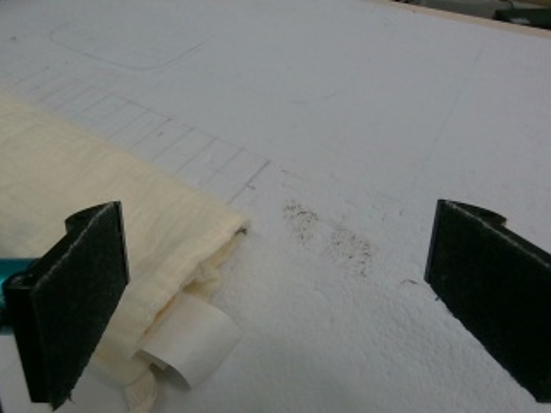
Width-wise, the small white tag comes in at 3.0 cm.
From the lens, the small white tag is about 14.6 cm away.
